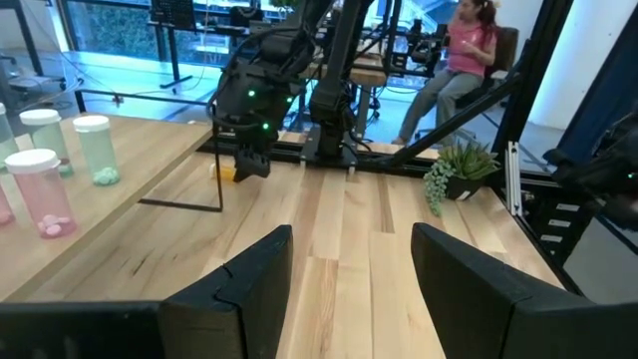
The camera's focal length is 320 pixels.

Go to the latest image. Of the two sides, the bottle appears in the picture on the left.
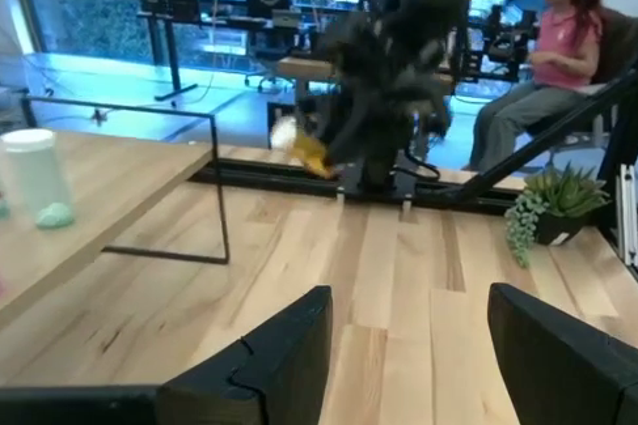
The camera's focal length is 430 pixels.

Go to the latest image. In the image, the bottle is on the left.
